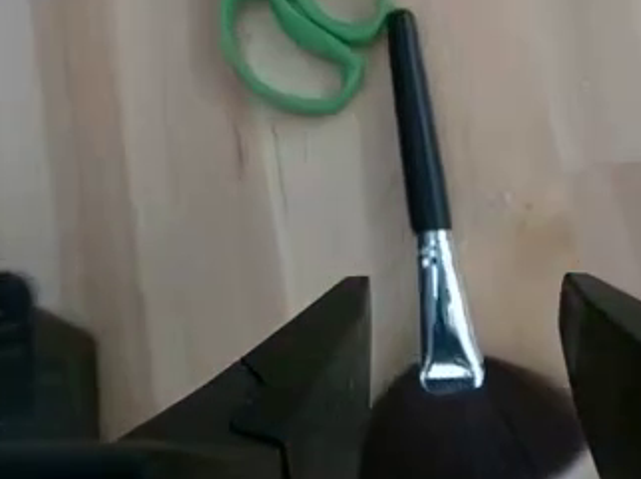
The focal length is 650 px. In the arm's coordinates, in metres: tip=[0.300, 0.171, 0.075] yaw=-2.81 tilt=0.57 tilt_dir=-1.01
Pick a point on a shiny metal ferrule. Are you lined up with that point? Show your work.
Shiny metal ferrule: pixel (452, 372)
Spot straight below the gripper: (494, 319)
Error right in the image ≈ -0.012 m
Error up in the image ≈ -0.015 m
Image right, in the arm's axes = (cos(yaw), sin(yaw)) = (cos(-2.81), sin(-2.81)) = (-0.946, -0.326)
Image up, in the arm's axes = (-sin(yaw), cos(yaw)) = (0.326, -0.946)
Move = error right × image right + error up × image up = -0.012 × (-0.946, -0.326) + (-0.015) × (0.326, -0.946) = (0.006, 0.018) m
Goal = tip + move = (0.300, 0.171) + (0.006, 0.018) = (0.306, 0.189) m
Length of the move = √(0.006² + 0.018²) = 0.019 m
Lined up (within 0.02 m)? 0.019 < 0.02, so yes
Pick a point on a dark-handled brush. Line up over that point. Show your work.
Dark-handled brush: pixel (474, 440)
Spot straight below the gripper: (494, 319)
Error right in the image ≈ -0.007 m
Error up in the image ≈ -0.035 m
Image right, in the arm's axes = (cos(yaw), sin(yaw)) = (cos(-2.81), sin(-2.81)) = (-0.946, -0.326)
Image up, in the arm's axes = (-sin(yaw), cos(yaw)) = (0.326, -0.946)
Move = error right × image right + error up × image up = -0.007 × (-0.946, -0.326) + (-0.035) × (0.326, -0.946) = (-0.005, 0.035) m
Goal = tip + move = (0.300, 0.171) + (-0.005, 0.035) = (0.295, 0.206) m
Length of the move = √((-0.005)² + 0.035²) = 0.035 m
Lined up before moving (within 0.02 m)? 0.035 ≥ 0.02, so no
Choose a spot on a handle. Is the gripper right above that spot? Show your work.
Handle: pixel (413, 108)
Spot straight below the gripper: (494, 319)
Error right in the image ≈ -0.023 m
Error up in the image ≈ 0.062 m
Image right, in the arm's axes = (cos(yaw), sin(yaw)) = (cos(-2.81), sin(-2.81)) = (-0.946, -0.326)
Image up, in the arm's axes = (-sin(yaw), cos(yaw)) = (0.326, -0.946)
Move = error right × image right + error up × image up = -0.023 × (-0.946, -0.326) + 0.062 × (0.326, -0.946) = (0.042, -0.051) m
Goal = tip + move = (0.300, 0.171) + (0.042, -0.051) = (0.342, 0.120) m
Length of the move = √(0.042² + (-0.051)²) = 0.066 m
Lined up (within 0.02 m)? 0.066 ≥ 0.02, so no
